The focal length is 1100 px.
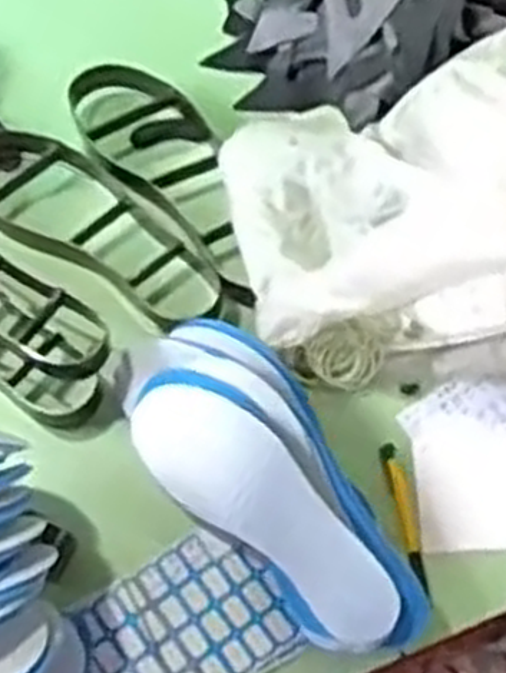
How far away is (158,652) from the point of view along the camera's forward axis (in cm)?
82.2

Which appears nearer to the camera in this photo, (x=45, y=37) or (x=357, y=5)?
(x=357, y=5)

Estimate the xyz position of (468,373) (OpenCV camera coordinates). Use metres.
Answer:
(0.186, 0.032, 0.939)

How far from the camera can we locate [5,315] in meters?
0.983

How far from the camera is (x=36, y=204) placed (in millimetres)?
1046

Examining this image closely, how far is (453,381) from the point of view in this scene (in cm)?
93.8

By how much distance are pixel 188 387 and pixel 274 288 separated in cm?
11.7

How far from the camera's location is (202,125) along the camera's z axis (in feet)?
3.608

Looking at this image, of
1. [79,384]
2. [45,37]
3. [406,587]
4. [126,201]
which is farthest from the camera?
[45,37]

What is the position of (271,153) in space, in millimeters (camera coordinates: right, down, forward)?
(17, -162, 984)

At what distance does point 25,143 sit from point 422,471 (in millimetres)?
490

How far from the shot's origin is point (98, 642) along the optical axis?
828mm

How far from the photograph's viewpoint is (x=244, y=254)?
3.201ft

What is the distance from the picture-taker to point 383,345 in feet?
3.120

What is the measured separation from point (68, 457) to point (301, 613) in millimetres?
230

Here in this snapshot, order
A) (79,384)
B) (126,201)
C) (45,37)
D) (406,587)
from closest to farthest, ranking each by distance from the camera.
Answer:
(406,587)
(79,384)
(126,201)
(45,37)

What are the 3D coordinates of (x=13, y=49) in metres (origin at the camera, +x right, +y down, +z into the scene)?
(-0.242, -0.292, 1.151)

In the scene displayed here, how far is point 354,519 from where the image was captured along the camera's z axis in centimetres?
84.2

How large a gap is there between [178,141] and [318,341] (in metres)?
0.287

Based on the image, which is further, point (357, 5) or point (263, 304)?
point (357, 5)

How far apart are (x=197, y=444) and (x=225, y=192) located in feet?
0.835

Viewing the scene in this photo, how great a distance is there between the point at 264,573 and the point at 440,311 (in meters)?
0.275

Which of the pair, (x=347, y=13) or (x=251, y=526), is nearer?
(x=251, y=526)
